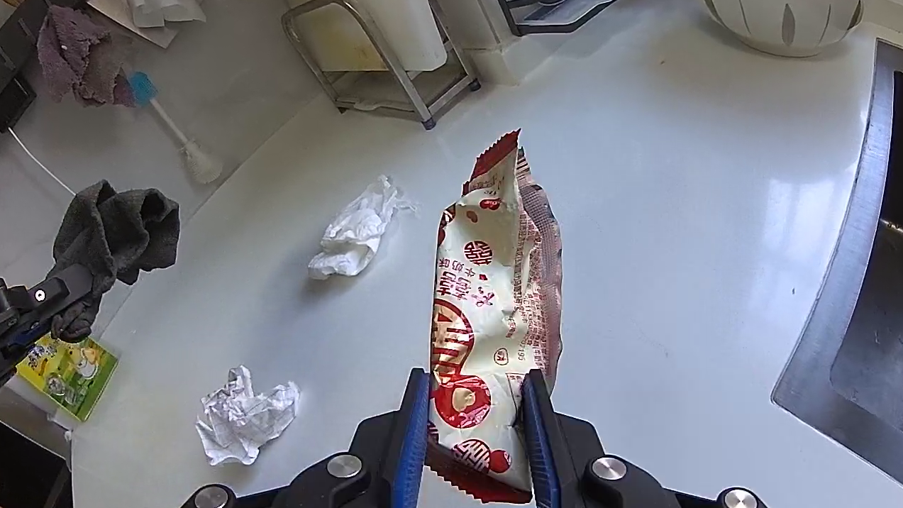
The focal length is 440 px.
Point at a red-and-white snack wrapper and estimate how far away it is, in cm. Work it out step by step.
Location: (498, 312)
Opposite edges: (432, 310), (560, 318)
Size in pixels = √((560 - 432)² + (318 - 310)²) = 128 px
Actual size ≈ 4.1 cm
Depth = focal length × actual size / size in pixels = 440 × 4.1 / 128 = 14.1 cm
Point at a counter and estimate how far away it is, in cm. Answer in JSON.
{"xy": [686, 227], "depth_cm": 23.9}
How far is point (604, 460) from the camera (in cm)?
7.8
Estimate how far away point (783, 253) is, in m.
0.20
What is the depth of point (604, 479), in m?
0.07
